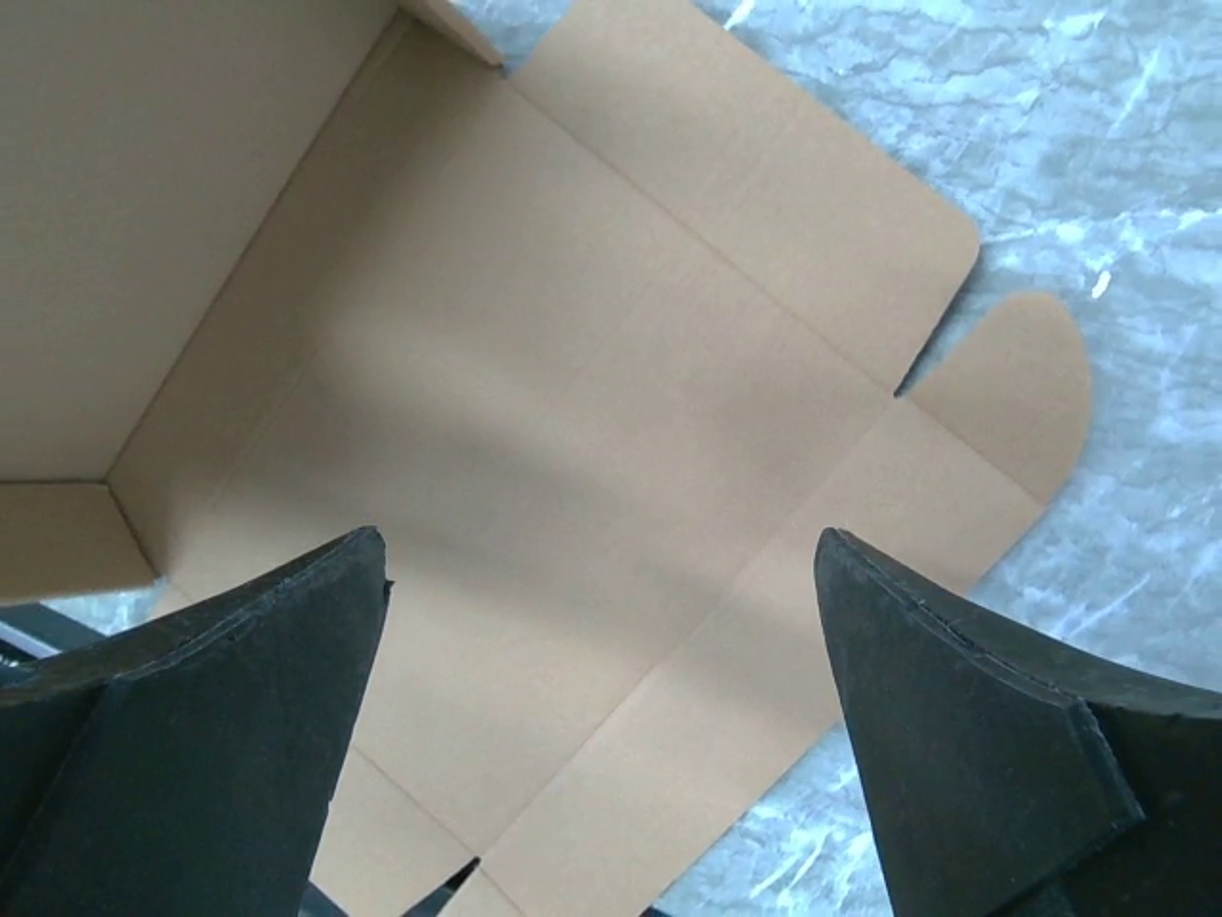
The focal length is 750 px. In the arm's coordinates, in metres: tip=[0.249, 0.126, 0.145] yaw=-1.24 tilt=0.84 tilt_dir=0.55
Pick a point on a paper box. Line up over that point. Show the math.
Paper box: pixel (579, 323)
Spot straight below the gripper: (701, 480)
Offset right in the picture ~ -0.046 m
Offset up in the picture ~ 0.059 m
Picture right, in the arm's axes = (cos(yaw), sin(yaw)) = (cos(-1.24), sin(-1.24)) = (0.325, -0.946)
Picture up, in the arm's axes = (-sin(yaw), cos(yaw)) = (0.946, 0.325)
Move = offset right * picture right + offset up * picture up = -0.046 * (0.325, -0.946) + 0.059 * (0.946, 0.325) = (0.041, 0.063) m
New position = tip + move = (0.249, 0.126) + (0.041, 0.063) = (0.290, 0.189) m
Length of the move = sqrt(0.041**2 + 0.063**2) = 0.075 m
Lined up to begin with (within 0.02 m)? 0.075 >= 0.02, so no
